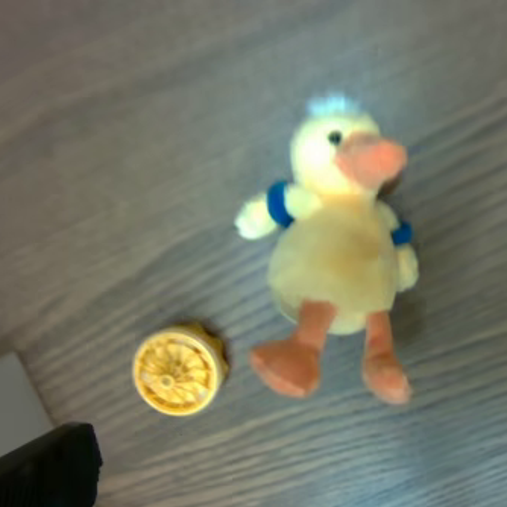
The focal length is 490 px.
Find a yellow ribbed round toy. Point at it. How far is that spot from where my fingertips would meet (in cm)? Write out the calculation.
Where the fingertips would meet: pixel (324, 452), depth ≈ 9.5 cm
Yellow ribbed round toy: pixel (179, 362), depth ≈ 28.3 cm
Forward = object depth - fingertip depth = 28.3 - 9.5 = 18.8 cm
Right of the fingertips ≈ -8.3 cm
Down from the fingertips ≈ 1.7 cm
Straight-line distance = √(forward² + right² + down²) = √(18.8² + (-8.3)² + 1.7²) = 20.6 cm
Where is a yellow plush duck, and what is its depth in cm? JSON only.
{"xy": [345, 260], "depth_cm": 22.2}
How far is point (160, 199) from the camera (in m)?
0.292
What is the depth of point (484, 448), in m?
0.303
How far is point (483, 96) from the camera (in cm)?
27.0
